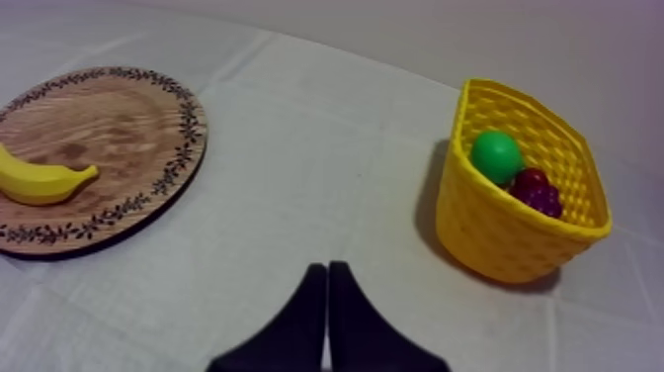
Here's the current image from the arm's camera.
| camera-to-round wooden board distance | 37.2cm. |
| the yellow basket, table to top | 10.4cm. |
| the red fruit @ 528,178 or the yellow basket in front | The yellow basket. |
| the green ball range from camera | 40.7cm. |
